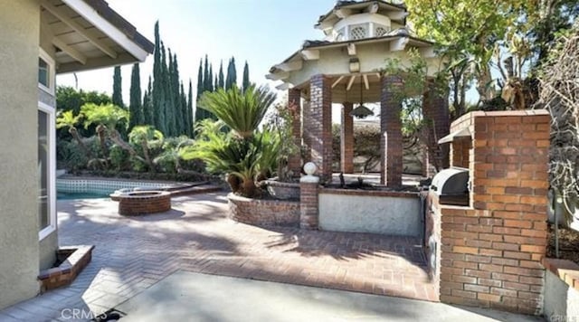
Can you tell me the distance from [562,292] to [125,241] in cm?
710

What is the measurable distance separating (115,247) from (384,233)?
5.75 metres

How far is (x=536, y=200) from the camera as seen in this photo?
10.8 ft

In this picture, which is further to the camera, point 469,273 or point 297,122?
point 297,122

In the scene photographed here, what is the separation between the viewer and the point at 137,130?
16562 mm

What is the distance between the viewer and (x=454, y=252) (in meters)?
3.58

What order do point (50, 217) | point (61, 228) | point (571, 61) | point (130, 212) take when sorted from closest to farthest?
point (571, 61) → point (50, 217) → point (61, 228) → point (130, 212)

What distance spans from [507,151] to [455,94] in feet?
15.3

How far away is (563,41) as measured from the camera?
4781 millimetres

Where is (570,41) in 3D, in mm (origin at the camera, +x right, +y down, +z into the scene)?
(3274, -1397, 3445)

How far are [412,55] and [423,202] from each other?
3903 millimetres

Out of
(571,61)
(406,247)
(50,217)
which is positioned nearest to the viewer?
(571,61)

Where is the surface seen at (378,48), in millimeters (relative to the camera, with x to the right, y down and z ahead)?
(2520, -3185, 8359)

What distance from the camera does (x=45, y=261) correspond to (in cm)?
454

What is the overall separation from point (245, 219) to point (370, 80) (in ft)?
22.7

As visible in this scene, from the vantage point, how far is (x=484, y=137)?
3.43 meters

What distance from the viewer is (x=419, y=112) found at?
8.00m

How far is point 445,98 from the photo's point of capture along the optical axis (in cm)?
832

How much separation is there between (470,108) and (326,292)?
330 inches

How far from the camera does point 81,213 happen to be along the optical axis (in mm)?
9336

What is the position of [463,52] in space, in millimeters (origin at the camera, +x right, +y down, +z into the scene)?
(4078, -2553, 6922)

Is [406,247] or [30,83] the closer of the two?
[30,83]

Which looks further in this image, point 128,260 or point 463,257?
point 128,260
